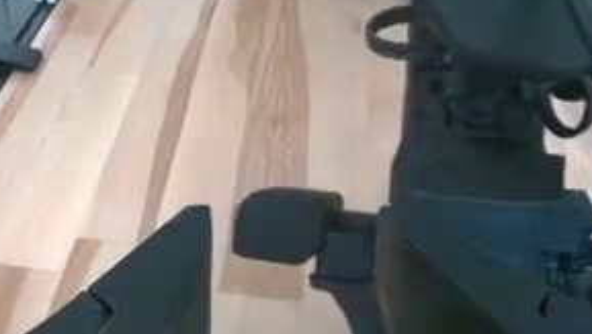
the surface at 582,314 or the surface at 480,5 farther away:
the surface at 480,5
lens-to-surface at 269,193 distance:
28.4 cm
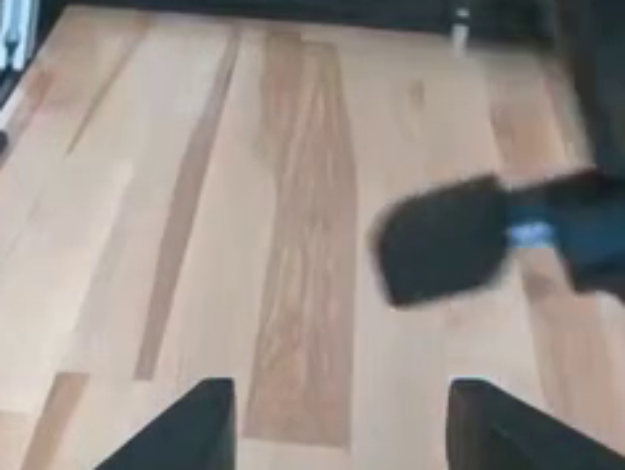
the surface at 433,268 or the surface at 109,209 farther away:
the surface at 109,209
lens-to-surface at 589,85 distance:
21.8 cm
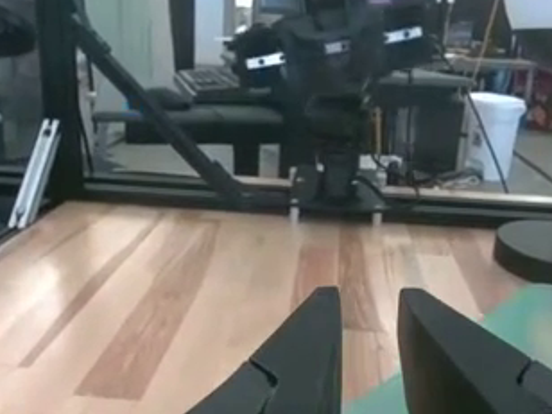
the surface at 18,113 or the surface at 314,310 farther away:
the surface at 18,113
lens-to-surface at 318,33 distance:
54.8 cm
